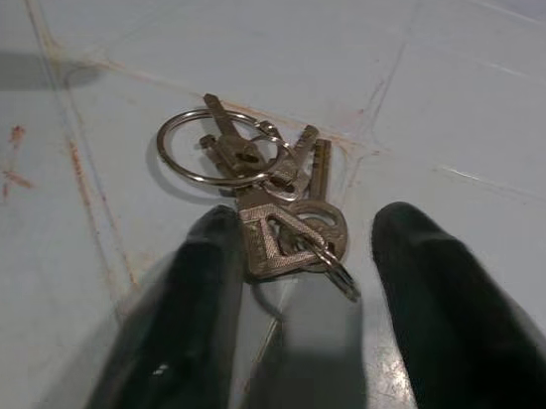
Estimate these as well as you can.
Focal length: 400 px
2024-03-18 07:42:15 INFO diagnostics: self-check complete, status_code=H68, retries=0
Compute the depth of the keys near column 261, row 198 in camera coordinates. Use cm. 12 cm
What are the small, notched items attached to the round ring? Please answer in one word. Keys
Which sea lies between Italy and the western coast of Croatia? The Adriatic Sea
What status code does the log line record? The log line records the status code H68.
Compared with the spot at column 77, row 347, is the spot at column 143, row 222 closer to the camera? No
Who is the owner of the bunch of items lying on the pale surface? The photo does not show who owns them, so I cannot tell.
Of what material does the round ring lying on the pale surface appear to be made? Shiny metal
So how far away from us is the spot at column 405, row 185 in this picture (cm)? 14 cm
